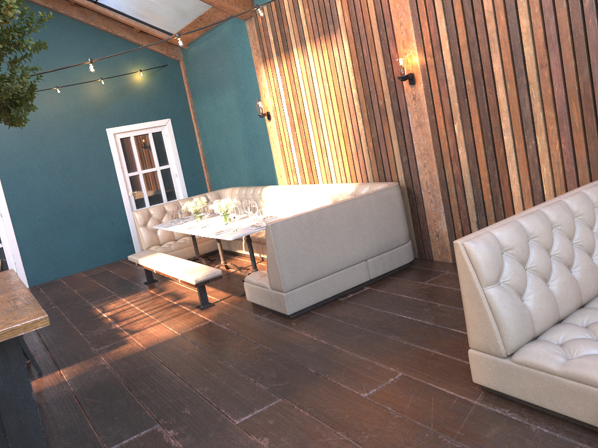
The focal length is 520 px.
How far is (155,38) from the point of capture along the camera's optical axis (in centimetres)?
889

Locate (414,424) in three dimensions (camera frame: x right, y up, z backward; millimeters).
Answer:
(592, -1027, -2729)

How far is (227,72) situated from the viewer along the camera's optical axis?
799cm

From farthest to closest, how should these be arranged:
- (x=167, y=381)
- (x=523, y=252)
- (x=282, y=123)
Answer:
(x=282, y=123) > (x=167, y=381) > (x=523, y=252)

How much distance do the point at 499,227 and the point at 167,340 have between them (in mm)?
3059

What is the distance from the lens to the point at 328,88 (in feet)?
19.6

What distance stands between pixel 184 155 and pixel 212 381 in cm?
632

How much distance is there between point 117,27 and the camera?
852 cm

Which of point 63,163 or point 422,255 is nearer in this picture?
point 422,255

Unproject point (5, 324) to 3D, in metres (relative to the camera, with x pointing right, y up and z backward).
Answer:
(-1.31, -0.45, -2.34)

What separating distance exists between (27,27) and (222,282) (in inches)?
157

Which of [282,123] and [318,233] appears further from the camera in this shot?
[282,123]

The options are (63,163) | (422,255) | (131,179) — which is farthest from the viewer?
(131,179)

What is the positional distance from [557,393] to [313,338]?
1.92m

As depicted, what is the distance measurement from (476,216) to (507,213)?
33 cm

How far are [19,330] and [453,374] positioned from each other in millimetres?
2328

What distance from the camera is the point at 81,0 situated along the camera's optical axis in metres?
7.89

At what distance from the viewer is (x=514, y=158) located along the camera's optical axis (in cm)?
425

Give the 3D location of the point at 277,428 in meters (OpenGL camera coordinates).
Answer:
(-0.12, -1.13, -2.94)

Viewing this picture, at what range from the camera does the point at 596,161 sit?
372 centimetres

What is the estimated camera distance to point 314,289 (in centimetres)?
462

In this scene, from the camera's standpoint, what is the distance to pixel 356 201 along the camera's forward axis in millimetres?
4860
